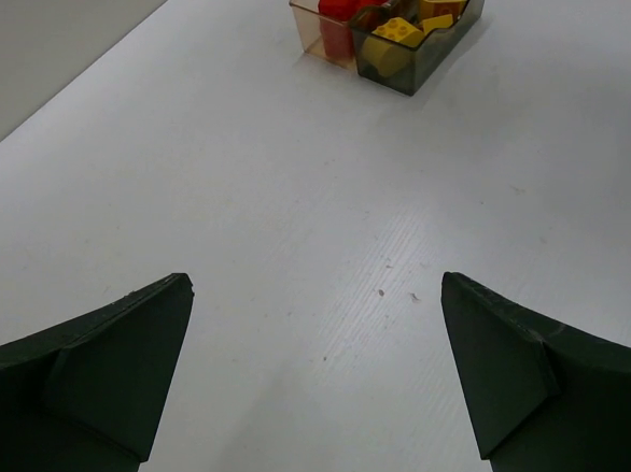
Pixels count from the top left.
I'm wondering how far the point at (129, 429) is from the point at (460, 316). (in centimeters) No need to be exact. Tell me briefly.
About 10 centimeters apart.
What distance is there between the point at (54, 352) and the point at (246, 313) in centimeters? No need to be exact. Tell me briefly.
About 28 centimeters, straight-line.
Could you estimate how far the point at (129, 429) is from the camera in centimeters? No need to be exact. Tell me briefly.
Roughly 11 centimeters.
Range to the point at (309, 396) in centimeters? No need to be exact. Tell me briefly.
Roughly 32 centimeters from the viewpoint.
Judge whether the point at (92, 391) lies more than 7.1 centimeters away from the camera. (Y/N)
Y.
